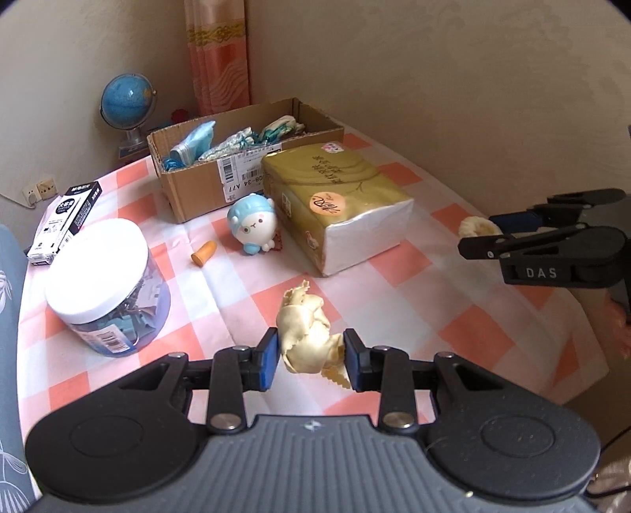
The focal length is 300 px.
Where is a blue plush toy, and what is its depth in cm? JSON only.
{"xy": [251, 216], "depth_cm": 25.6}
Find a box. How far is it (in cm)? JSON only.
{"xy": [202, 188], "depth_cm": 29.0}
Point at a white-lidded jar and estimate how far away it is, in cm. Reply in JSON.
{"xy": [106, 285], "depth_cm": 16.6}
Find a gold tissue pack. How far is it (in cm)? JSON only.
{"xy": [345, 212], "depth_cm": 23.0}
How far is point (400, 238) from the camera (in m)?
0.282
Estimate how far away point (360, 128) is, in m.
0.486
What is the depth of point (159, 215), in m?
0.321
